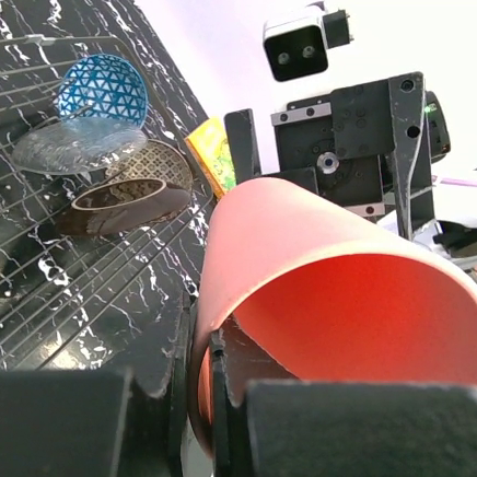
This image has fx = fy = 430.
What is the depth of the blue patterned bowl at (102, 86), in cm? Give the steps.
Actual size ~ 11.0 cm
Edges: (62, 83), (147, 93)
Apparent size = sqrt((147 - 62)**2 + (93 - 83)**2) = 86 px
Distance from the camera = focal length * actual size / apparent size = 430 * 11.0 / 86 = 55.0 cm
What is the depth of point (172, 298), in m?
0.642
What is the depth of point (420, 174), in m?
0.284
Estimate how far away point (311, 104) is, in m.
0.316
